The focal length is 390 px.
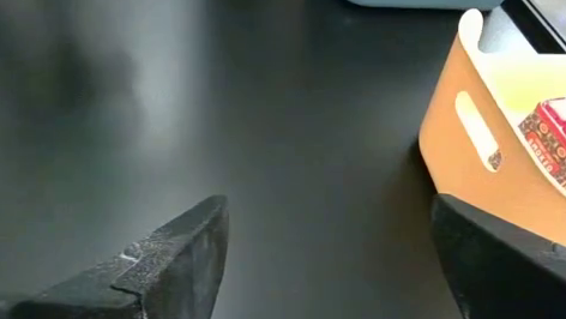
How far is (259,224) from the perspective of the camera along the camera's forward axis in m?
0.286

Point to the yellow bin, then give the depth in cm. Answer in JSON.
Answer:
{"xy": [485, 145], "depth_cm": 25.5}

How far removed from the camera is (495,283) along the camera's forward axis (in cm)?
7.6

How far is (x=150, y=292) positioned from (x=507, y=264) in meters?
0.064

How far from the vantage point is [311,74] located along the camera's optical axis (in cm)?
38.2

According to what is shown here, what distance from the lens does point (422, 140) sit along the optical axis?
32.7 centimetres

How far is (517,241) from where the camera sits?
0.073 m

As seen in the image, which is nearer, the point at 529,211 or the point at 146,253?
the point at 146,253

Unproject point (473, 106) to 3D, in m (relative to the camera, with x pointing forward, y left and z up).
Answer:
(0.265, -0.134, 0.038)

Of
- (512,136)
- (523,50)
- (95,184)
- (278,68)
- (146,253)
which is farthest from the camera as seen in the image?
(523,50)

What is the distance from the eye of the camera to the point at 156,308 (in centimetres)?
6.4

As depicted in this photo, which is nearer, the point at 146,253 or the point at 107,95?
the point at 146,253

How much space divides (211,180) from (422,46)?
29.1 centimetres

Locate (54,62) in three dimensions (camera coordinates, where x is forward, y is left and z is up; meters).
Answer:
(0.348, 0.201, 0.085)

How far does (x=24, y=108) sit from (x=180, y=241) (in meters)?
0.308

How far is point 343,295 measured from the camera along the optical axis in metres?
0.264

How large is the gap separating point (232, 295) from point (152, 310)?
8.01 inches

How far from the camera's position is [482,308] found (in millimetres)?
81
